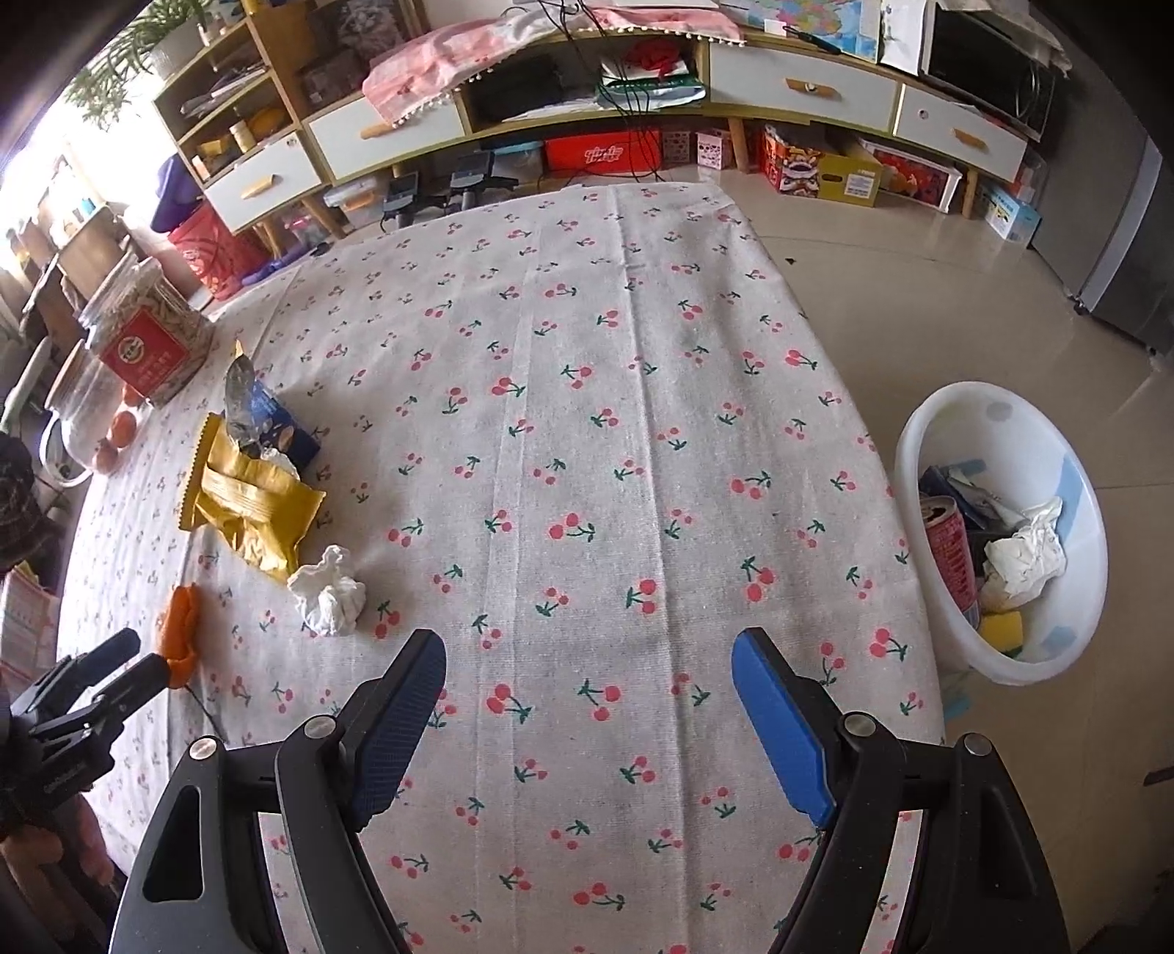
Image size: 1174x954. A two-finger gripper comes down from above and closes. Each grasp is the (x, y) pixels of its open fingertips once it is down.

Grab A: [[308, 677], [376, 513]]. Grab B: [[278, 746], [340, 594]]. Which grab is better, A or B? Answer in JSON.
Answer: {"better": "A", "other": "finger_hits_object"}

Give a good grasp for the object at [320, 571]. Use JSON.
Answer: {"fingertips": [[318, 656], [361, 534]]}

